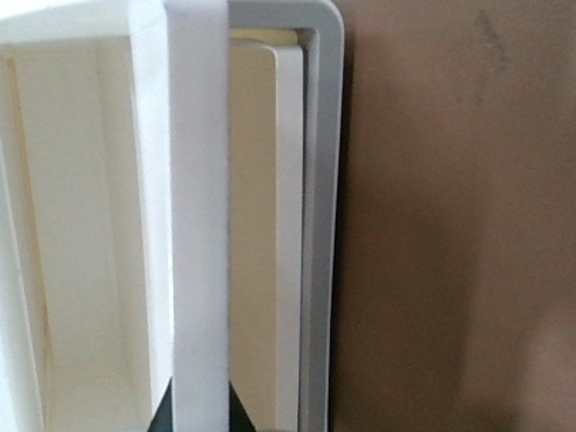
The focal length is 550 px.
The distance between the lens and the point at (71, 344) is 0.457 m.
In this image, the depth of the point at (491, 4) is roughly 0.159 m.
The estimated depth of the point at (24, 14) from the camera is 0.145 m.
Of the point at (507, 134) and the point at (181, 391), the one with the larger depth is the point at (507, 134).
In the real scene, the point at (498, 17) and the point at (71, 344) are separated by 0.421 m, point to point.
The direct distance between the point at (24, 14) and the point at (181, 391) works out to 0.109 m.
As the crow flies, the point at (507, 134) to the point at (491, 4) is 0.037 m.
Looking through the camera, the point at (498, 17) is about 0.157 m away.
